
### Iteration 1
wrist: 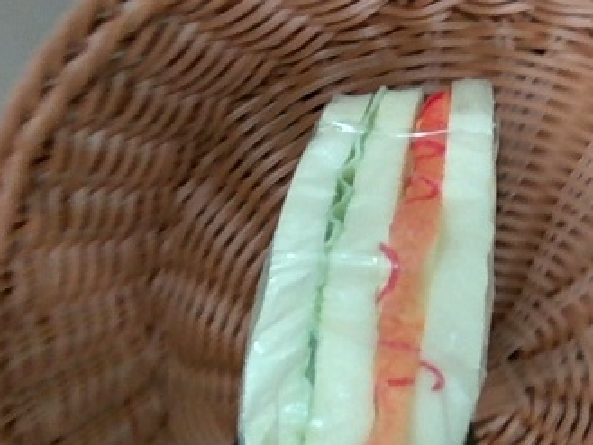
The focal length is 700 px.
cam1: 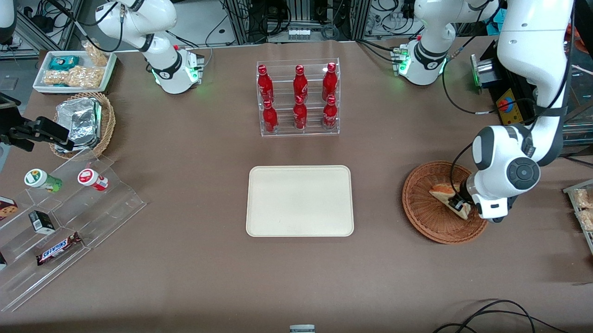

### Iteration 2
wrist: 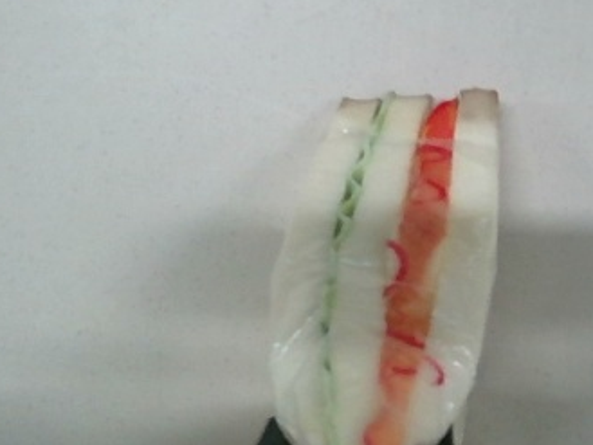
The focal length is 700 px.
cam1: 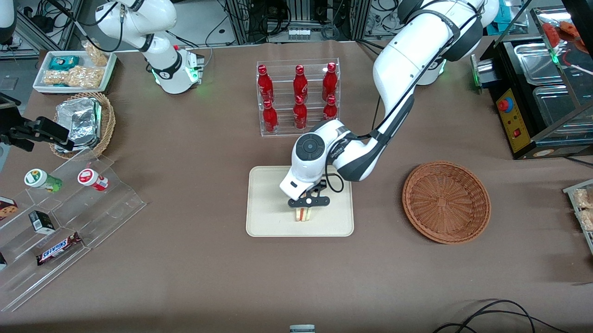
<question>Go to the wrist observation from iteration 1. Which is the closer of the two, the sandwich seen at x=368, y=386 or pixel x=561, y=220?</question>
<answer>sandwich seen at x=368, y=386</answer>
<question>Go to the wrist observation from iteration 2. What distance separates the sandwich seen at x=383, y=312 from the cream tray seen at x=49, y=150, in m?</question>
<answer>0.122</answer>
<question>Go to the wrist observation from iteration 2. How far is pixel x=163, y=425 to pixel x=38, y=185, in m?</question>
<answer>0.081</answer>
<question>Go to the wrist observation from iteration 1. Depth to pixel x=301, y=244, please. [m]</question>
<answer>0.158</answer>
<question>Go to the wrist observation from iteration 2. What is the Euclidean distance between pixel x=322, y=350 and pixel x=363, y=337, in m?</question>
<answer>0.009</answer>
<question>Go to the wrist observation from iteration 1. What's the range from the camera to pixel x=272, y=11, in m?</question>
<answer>0.196</answer>
